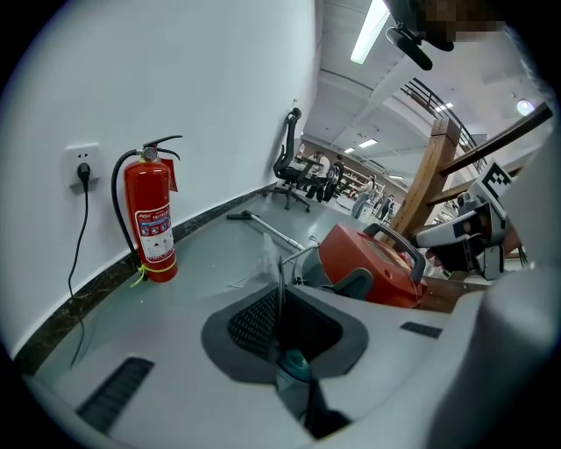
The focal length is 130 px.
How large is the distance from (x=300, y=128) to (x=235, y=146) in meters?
2.49

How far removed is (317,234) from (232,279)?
94.6cm

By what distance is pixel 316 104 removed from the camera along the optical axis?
305.6 cm

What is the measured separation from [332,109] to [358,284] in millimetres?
4588

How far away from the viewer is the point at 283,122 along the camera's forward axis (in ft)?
4.42

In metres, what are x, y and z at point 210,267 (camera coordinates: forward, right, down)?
(0.533, -0.308, 0.200)

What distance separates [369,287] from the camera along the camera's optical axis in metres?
0.11

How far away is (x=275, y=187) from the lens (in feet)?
6.57

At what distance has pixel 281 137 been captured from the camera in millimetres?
1537

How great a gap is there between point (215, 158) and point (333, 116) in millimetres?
4480

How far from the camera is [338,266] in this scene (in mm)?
177

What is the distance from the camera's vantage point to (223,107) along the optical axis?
0.47 meters

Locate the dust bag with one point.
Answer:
[268,249]

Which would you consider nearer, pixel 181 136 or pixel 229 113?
pixel 181 136

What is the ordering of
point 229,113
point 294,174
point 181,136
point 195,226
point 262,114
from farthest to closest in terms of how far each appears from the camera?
point 294,174 → point 262,114 → point 195,226 → point 229,113 → point 181,136

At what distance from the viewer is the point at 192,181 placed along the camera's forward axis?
0.53m

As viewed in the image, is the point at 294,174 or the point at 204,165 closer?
the point at 204,165

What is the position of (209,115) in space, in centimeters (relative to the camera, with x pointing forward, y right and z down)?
(43.4, -29.9, -45.6)
